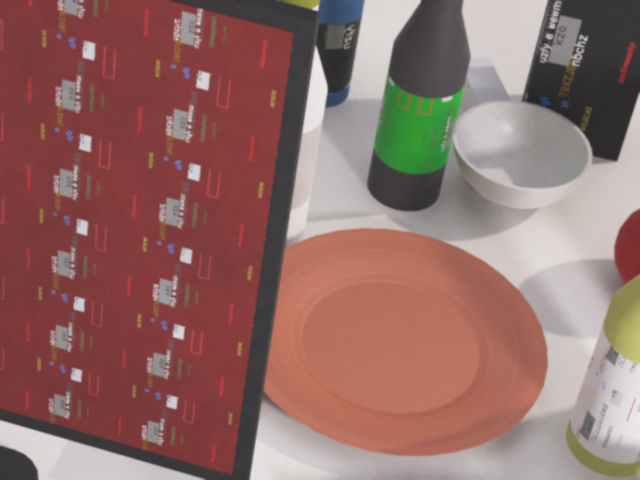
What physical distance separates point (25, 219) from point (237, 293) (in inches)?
4.41

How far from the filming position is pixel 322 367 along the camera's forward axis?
46.70 inches

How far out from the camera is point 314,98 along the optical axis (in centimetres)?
118.8

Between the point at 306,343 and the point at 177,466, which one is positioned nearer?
the point at 177,466

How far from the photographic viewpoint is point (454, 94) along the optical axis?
1259 mm

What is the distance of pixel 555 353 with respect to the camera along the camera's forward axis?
48.50 inches

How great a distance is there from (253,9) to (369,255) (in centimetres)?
57.5

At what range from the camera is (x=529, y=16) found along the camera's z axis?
1.556m

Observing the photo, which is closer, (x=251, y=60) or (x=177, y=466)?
(x=251, y=60)

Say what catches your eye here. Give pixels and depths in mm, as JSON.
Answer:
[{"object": "bowl", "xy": [520, 153], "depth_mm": 1389}]

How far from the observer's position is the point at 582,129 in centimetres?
139.5

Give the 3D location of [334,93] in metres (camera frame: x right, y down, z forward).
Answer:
(0.012, -0.124, 1.407)

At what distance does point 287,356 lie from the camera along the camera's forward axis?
1.183m

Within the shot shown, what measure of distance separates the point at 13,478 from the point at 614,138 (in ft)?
1.970

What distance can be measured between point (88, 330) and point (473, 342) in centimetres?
43.0

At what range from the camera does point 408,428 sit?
3.756 feet

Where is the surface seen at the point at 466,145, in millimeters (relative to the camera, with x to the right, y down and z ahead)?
(121, -78, 1368)

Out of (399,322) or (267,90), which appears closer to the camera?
(267,90)
